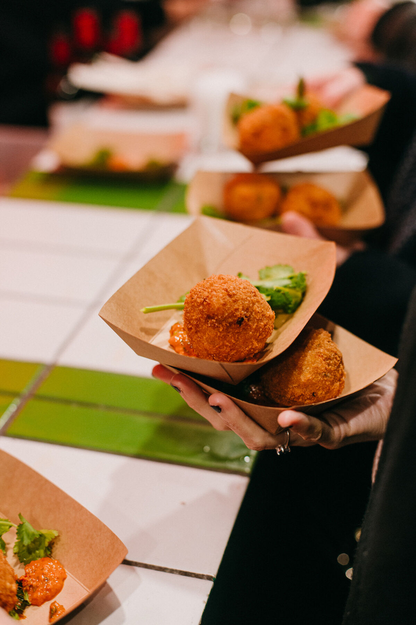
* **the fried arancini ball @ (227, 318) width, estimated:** 5 centimeters
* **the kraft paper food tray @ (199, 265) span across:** 10 centimeters
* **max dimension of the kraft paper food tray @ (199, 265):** 15 centimeters
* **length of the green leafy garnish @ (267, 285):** 10 centimeters
